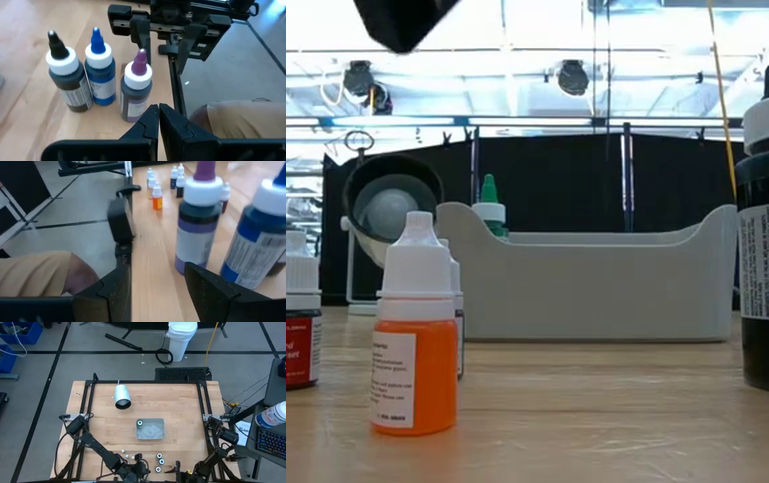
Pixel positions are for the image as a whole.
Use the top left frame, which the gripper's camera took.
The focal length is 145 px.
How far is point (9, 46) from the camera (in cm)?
25.5
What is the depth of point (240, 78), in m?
1.463
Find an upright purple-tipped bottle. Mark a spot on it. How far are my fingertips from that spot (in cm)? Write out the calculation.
Where the fingertips would meet: pixel (157, 107), depth ≈ 11.0 cm
Upright purple-tipped bottle: pixel (135, 85), depth ≈ 13.9 cm
Ahead = object depth - fingertip depth = 13.9 - 11.0 = 2.9 cm
Right of the fingertips ≈ -1.9 cm
Down from the fingertips ≈ -1.5 cm
Straight-line distance = sqrt(ahead^2 + right^2 + down^2) = sqrt(2.9^2 + (-1.9)^2 + (-1.5)^2) = 3.8 cm
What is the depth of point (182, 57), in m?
0.203
